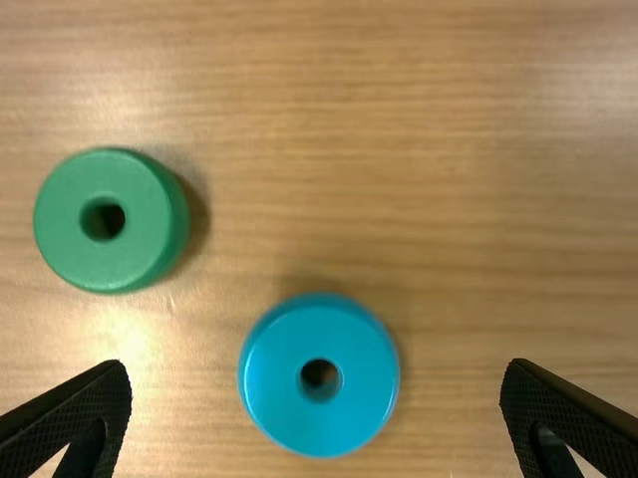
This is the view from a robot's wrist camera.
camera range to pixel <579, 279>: 16.4 centimetres
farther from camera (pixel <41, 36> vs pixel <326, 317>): pixel <41, 36>
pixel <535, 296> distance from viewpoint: 16.4 centimetres
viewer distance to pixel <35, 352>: 16.4 centimetres
